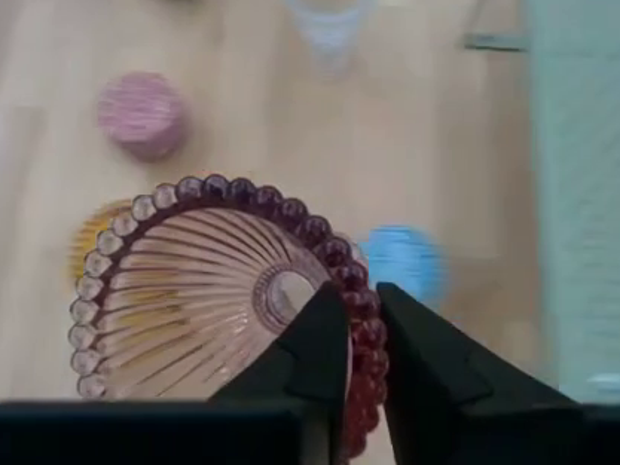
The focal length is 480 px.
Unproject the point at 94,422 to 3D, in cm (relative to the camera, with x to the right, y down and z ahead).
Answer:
(-1.5, 1.3, 3.4)

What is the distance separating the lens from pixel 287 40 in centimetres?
42.9

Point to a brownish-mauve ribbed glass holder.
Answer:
[210, 306]

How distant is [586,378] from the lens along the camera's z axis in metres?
0.215

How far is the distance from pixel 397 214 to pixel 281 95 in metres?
0.143

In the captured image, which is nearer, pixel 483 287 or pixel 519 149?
pixel 483 287

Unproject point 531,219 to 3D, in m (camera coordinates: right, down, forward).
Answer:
(0.177, -0.011, 0.379)

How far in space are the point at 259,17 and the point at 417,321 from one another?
41.8 centimetres

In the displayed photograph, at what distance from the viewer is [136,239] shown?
4.48 inches

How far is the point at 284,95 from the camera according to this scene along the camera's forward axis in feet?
1.351

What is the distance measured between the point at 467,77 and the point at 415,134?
7.5 centimetres

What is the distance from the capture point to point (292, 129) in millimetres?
402

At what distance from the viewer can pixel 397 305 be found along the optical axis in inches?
3.58

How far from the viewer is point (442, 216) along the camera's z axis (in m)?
0.379

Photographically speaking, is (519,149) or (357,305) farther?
(519,149)

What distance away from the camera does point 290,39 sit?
1.406 ft

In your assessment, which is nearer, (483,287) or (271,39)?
(483,287)

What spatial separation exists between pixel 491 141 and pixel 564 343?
222mm
